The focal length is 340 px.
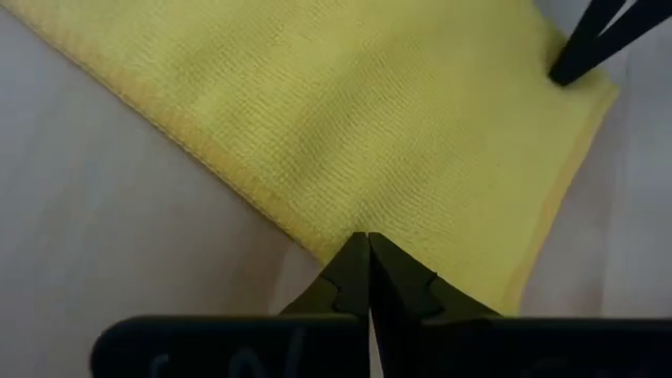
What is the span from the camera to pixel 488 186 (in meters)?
0.132

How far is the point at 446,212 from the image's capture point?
0.123 metres

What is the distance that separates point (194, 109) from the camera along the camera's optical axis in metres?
0.101

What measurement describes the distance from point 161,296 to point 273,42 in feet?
0.281

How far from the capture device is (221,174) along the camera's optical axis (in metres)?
0.101

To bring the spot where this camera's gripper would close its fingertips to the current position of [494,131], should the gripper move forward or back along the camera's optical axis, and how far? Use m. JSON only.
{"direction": "forward", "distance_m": 0.028}

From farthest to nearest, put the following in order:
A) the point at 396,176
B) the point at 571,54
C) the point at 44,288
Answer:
the point at 571,54 → the point at 396,176 → the point at 44,288

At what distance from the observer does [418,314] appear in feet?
0.193

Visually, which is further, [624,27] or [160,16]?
[624,27]

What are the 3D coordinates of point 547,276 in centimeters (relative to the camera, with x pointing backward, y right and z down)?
(-14.0, 8.7, 3.5)

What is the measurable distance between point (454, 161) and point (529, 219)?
0.042m

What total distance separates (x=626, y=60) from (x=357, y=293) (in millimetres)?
212

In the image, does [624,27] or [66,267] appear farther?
[624,27]

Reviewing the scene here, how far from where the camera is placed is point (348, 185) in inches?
4.41

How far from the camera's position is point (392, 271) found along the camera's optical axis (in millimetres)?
76

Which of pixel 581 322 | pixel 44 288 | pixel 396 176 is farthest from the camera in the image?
pixel 396 176

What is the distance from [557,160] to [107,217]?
0.552ft

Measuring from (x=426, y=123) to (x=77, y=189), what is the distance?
11.2 centimetres

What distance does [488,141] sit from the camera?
135 millimetres

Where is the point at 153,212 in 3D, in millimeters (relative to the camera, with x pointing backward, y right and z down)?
(-95, -52, 6)

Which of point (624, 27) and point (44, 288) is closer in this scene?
point (44, 288)

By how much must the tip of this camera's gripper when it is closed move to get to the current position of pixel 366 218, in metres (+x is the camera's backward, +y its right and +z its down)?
(-0.004, -0.001, -0.010)

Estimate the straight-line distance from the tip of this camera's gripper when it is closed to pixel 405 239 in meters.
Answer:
0.016

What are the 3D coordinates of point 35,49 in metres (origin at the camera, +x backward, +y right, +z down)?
(-0.092, -0.083, -0.039)

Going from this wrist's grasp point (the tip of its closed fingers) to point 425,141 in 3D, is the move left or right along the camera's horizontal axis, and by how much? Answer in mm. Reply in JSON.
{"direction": "right", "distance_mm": 22}

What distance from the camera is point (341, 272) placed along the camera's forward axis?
75 millimetres
